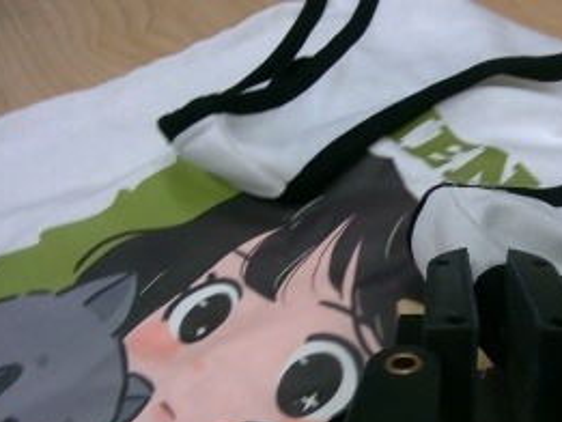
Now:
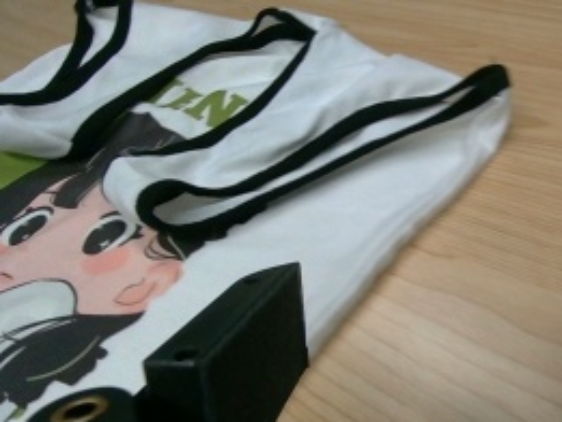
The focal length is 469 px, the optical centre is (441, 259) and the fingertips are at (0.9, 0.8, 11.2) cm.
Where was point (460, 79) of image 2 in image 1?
out of view
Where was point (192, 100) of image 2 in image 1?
[452, 152]
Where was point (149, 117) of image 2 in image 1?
[391, 167]
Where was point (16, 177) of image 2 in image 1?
[204, 208]
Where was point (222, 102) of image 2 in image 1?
[501, 173]
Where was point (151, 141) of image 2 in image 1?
[388, 208]
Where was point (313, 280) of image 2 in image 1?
out of view
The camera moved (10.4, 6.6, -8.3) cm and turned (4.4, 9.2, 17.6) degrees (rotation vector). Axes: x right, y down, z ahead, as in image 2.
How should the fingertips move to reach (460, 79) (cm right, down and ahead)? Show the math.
Same point in image 1: out of view, so can't triangulate
Estimated depth ≈ 24.0 cm
Right of the camera = (x - centre x) · depth / focal length = (460 - 441) · 24.0 / 469 = 1.0 cm
Down from the camera = (y - centre y) · depth / focal length = (79 - 259) · 24.0 / 469 = -9.2 cm
From the fingertips = (right, down, depth) - fingertips = (1.0, -9.2, 24.0) - (0.9, 0.8, 11.2) = (0.1, -10.0, 12.8) cm
Would closing now pinch that exact spot? no
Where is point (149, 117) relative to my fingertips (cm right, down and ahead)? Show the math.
Same point in image 1: (391, 167)
Lens distortion: small
With the camera's turn undone = (391, 167) rotated by (-4.4, -9.2, -17.6) degrees = (294, 232)
Shift in x = 294 - 149 = 145 px
Pixels from centre = 294 - 441 = -147 px
Depth = (focal length · move right - pixels from centre · move ahead) / shift = (469 · 10.4 - (-147) · (-8.3)) / 145 = (4877.6 - 1220.1) / 145 = 3657.5 / 145 = 25.2 cm
Right of the camera ≈ -15.9 cm
Down from the camera ≈ -7.7 cm
From the fingertips = (right, down, depth) - fingertips = (-15.9, -7.7, 25.2) - (0.9, 0.8, 11.2) = (-16.8, -8.5, 14.0) cm
Would closing now pinch that exact spot? no
